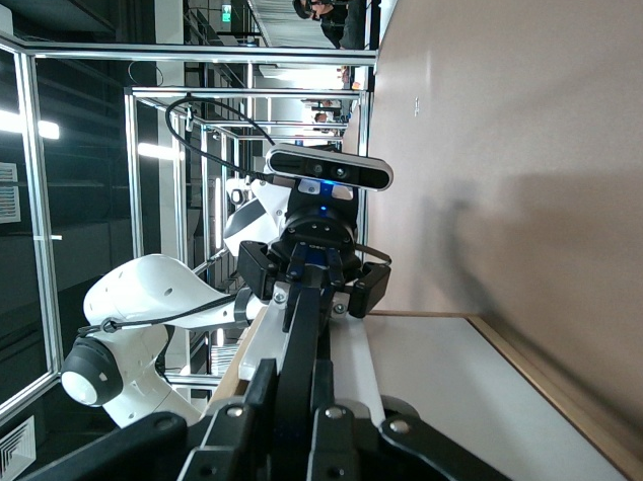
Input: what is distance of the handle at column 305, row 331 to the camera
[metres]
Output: Approx. 0.179m.
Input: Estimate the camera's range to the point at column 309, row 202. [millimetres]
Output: Approx. 326mm.
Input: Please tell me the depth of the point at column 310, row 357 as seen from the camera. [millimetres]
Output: Approx. 158mm.
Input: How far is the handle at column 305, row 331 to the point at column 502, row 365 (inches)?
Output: Approx. 6.3in.
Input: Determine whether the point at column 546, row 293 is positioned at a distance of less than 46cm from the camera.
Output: Yes.
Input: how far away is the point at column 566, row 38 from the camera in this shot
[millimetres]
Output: Approx. 239mm.
